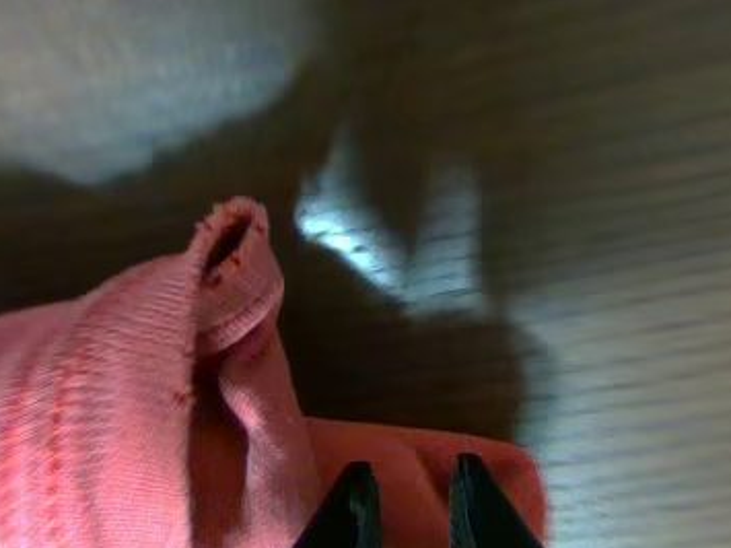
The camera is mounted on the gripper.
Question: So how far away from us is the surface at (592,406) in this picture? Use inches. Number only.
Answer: 4.7

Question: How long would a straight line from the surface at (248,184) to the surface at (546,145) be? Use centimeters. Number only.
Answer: 4.6

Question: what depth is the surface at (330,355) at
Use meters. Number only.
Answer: 0.118

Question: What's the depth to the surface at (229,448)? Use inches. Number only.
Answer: 3.7

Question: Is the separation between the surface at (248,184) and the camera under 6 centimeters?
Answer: no

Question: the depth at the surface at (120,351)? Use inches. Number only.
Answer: 3.5

